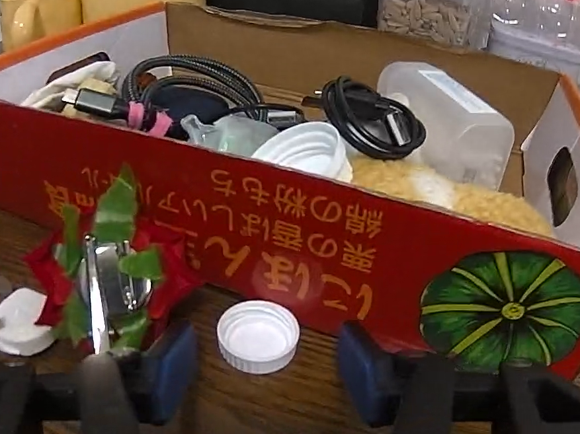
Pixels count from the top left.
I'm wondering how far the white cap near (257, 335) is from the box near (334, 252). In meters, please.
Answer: 0.043
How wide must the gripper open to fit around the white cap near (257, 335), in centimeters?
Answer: 3.0
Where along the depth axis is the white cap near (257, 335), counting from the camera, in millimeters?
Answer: 175
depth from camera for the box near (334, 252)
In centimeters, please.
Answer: 16.0
